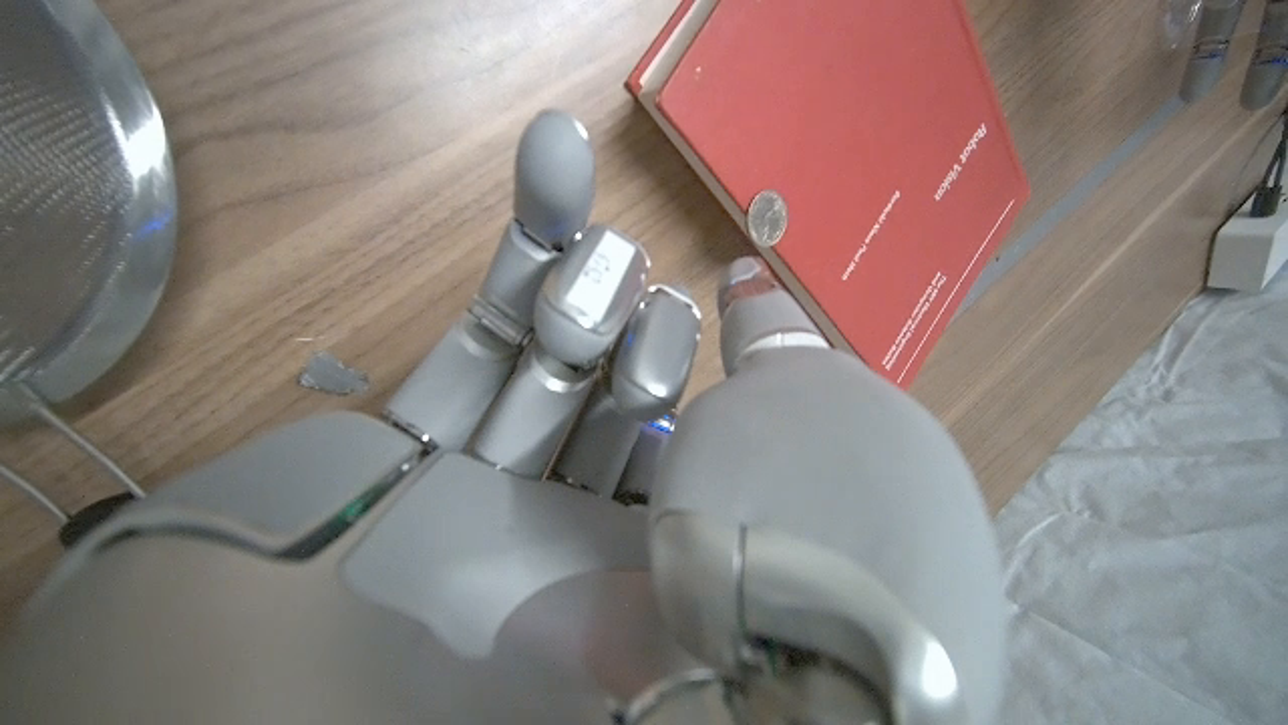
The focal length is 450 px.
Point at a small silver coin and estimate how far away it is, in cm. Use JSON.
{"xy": [767, 214], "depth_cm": 20.8}
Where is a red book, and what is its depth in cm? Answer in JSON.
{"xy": [856, 152], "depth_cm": 22.4}
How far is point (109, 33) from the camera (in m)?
0.12
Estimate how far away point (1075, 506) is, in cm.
45.7
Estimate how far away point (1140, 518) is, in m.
0.42
